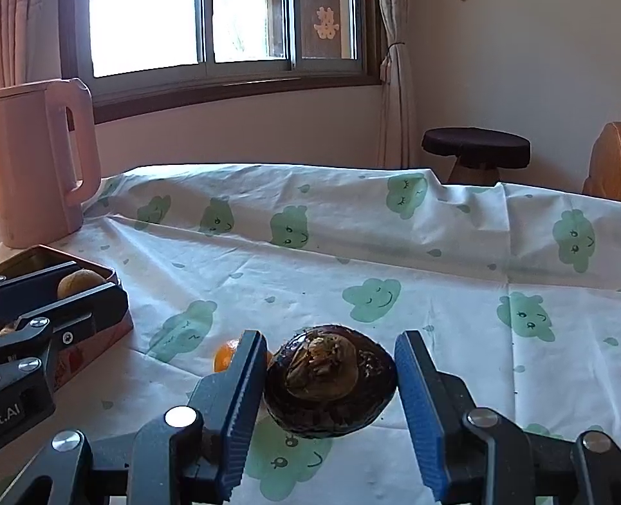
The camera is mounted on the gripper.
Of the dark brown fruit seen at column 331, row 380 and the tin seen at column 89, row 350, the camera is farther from the tin.
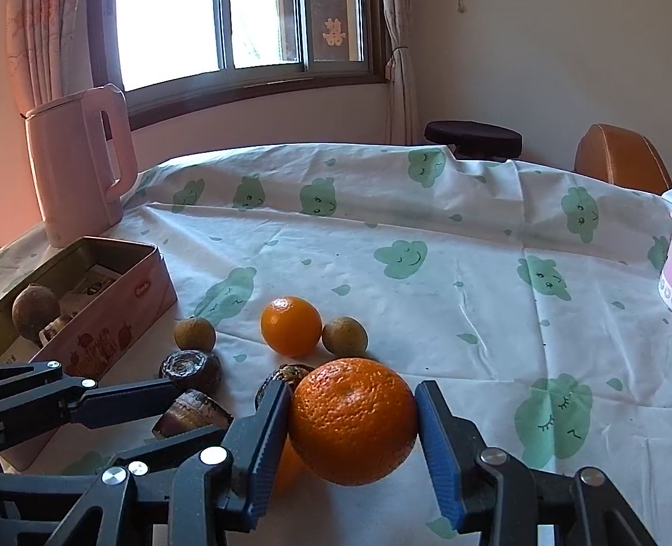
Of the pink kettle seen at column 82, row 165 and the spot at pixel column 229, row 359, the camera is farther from the pink kettle seen at column 82, row 165.
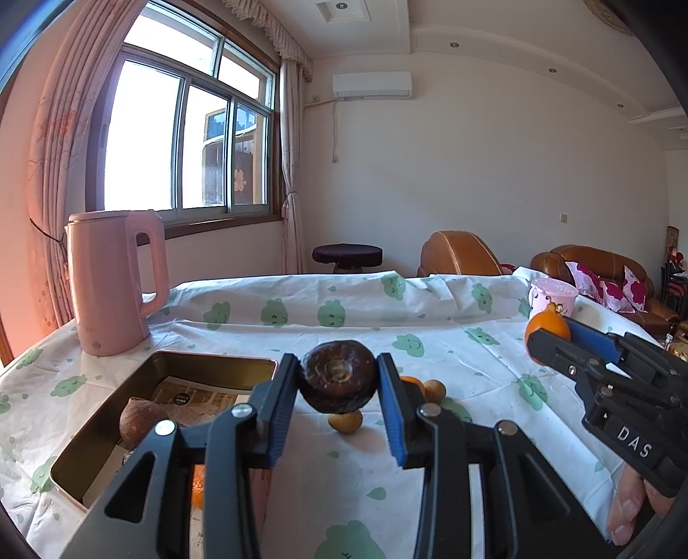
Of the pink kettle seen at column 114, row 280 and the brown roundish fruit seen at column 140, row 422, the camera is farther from the pink kettle.
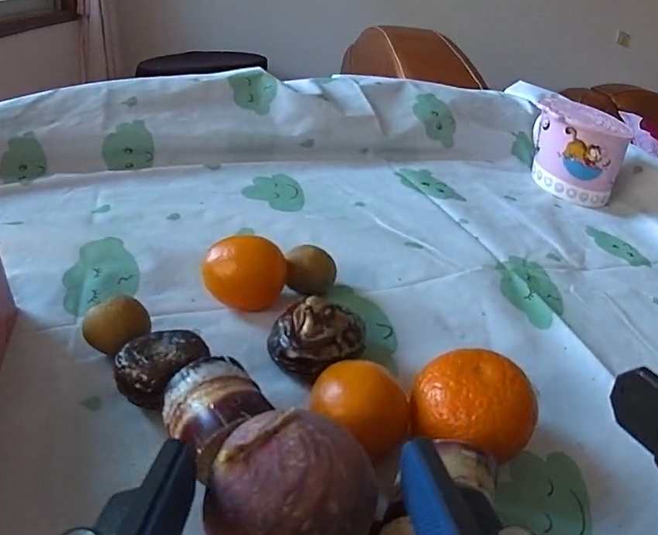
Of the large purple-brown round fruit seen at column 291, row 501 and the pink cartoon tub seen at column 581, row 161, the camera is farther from the pink cartoon tub.
